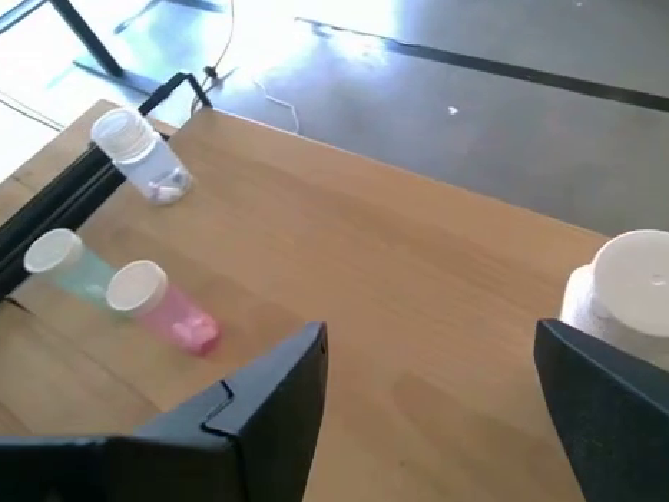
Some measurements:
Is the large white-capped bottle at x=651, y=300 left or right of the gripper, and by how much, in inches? Best guess: 2.7 inches to the right.
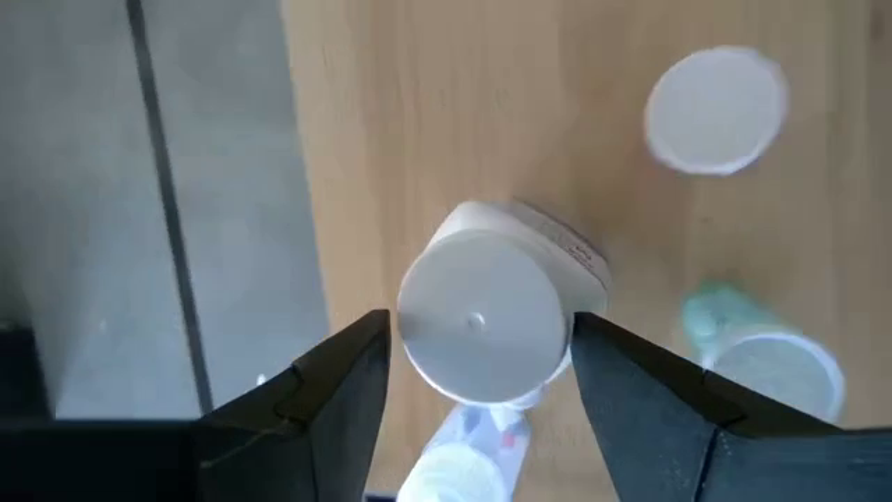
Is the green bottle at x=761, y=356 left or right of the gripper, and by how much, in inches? Best guess: 2.4 inches to the right.
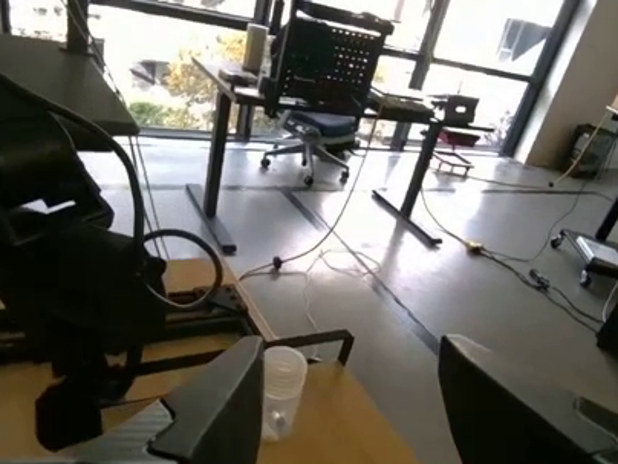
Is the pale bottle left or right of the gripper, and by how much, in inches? Best guess: 1.3 inches to the left.
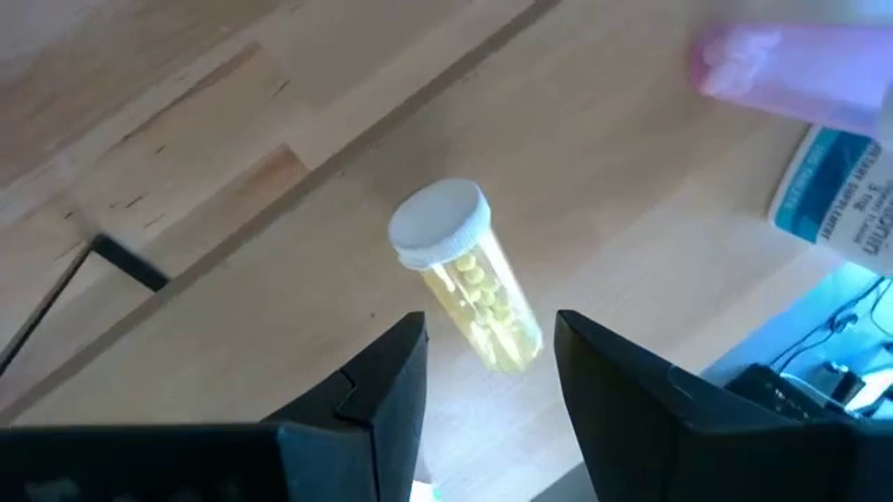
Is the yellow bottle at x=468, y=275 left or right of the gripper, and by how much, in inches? Best guess: 0.3 inches to the left.
